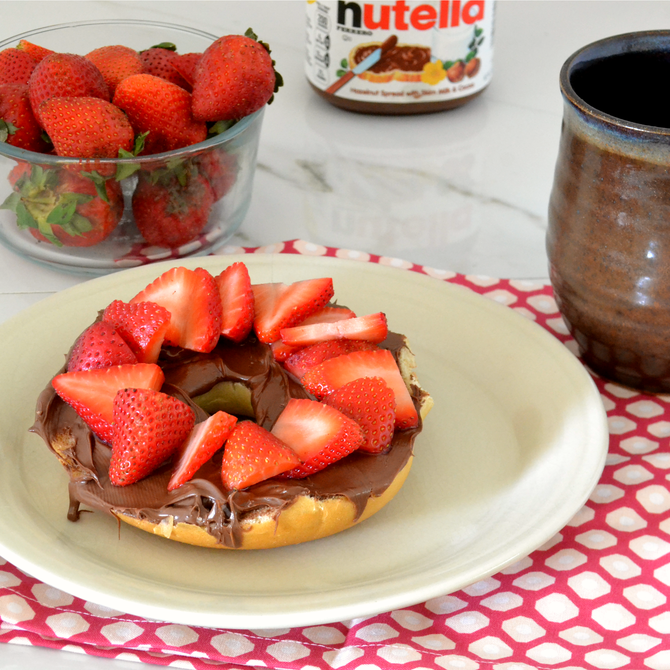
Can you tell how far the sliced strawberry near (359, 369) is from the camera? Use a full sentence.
Measured from the camera, the sliced strawberry near (359, 369) is 38.5 cm away.
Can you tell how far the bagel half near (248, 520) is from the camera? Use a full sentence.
Measured from the camera, the bagel half near (248, 520) is 35.5 cm away.
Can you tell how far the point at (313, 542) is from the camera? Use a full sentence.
Measured from the camera, the point at (313, 542) is 37.0 cm away.
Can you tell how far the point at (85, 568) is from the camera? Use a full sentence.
Measured from the camera, the point at (85, 568) is 34.9 cm away.
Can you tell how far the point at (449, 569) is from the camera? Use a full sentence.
Measured from the camera, the point at (449, 569) is 35.1 cm away.
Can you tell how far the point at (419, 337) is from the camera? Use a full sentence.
Measured from the camera, the point at (419, 337) is 44.8 cm away.
